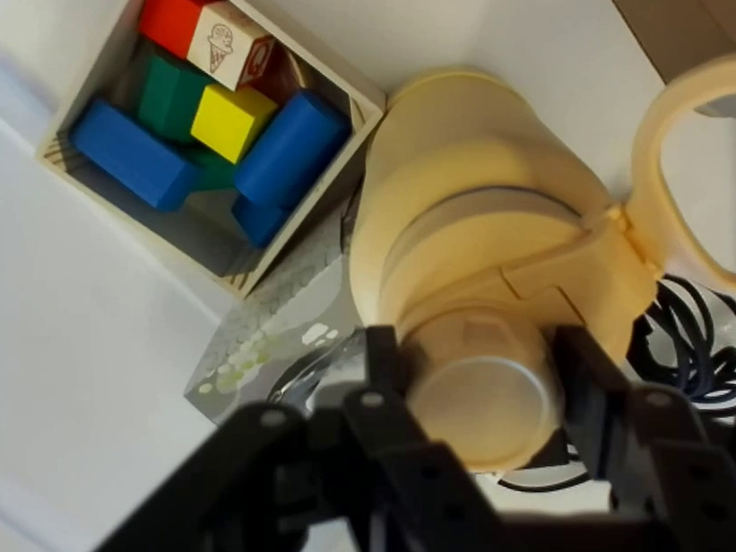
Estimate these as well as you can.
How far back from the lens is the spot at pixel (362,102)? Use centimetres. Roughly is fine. 34 cm
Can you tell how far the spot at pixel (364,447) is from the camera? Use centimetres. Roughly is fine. 11 cm
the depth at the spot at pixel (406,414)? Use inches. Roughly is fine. 5 in
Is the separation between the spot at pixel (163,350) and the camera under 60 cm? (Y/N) Y
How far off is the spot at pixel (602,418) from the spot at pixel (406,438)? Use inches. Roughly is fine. 2 in
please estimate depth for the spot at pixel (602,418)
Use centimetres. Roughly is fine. 13 cm
